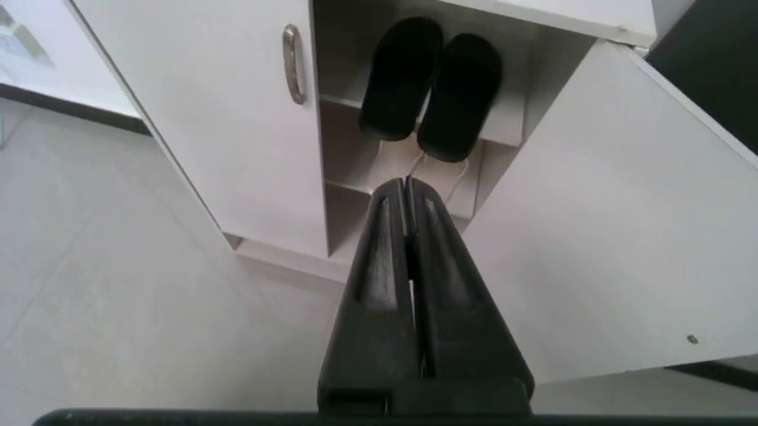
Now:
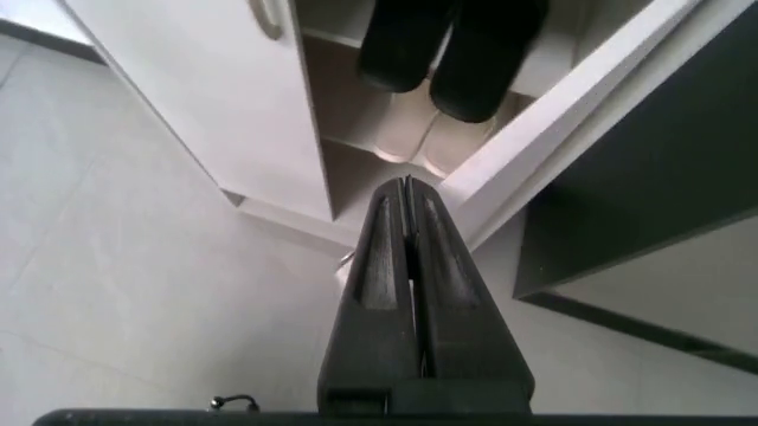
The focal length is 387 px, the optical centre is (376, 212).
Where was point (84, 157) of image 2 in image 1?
[84, 210]
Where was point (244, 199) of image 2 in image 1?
[242, 241]
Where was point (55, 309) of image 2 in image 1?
[51, 358]
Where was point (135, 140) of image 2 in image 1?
[135, 193]
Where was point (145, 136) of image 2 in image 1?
[144, 189]
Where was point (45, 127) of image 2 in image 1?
[46, 183]
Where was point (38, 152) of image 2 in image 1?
[38, 206]
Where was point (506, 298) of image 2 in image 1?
hidden
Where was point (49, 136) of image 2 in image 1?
[49, 192]
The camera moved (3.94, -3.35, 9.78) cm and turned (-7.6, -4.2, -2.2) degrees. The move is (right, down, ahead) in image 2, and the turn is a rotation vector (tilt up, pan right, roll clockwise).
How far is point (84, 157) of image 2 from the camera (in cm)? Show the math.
In image 1: (84, 210)
Lens distortion: small
Without the rotation = (84, 210) rotated by (7.6, 4.2, 2.2) degrees = (125, 149)
Shift in x = 125 − 84 = 41 px
Pixels from centre = 125 − 376 = -251 px
Depth = (focal length × move right − pixels from centre × move ahead) / shift = (387 × 3.94 − (-251) × 9.78) / 41 = (1524.78 − (-2454.78)) / 41 = 3979.56 / 41 = 97.1 cm
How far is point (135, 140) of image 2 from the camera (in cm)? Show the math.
In image 1: (135, 193)
Lens distortion: small
Without the rotation = (135, 193) rotated by (7.6, 4.2, 2.2) degrees = (171, 134)
Shift in x = 171 − 135 = 36 px
Pixels from centre = 171 − 376 = -205 px
Depth = (focal length × move right − pixels from centre × move ahead) / shift = (387 × 3.94 − (-205) × 9.78) / 36 = (1524.78 − (-2004.9)) / 36 = 3529.68 / 36 = 98.0 cm
